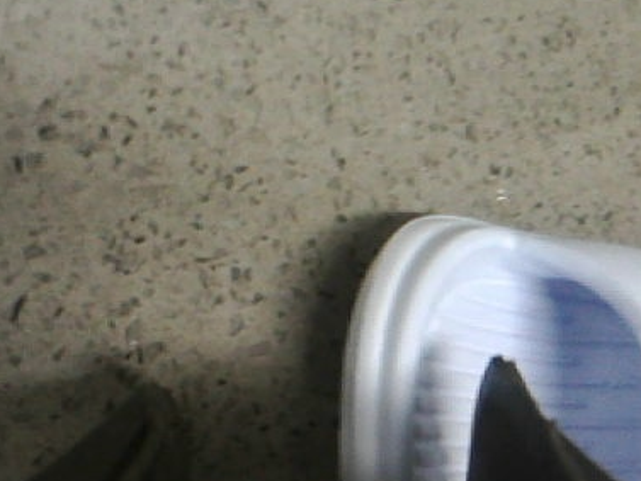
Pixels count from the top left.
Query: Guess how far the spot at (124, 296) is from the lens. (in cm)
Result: 13.1 cm.
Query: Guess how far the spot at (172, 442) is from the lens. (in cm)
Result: 11.1 cm.
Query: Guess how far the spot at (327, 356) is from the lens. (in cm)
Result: 14.8 cm.
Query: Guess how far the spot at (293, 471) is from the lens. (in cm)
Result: 14.0 cm.
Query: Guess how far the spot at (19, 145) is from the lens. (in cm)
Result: 12.7 cm.
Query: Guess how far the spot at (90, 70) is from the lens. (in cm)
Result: 13.5 cm.
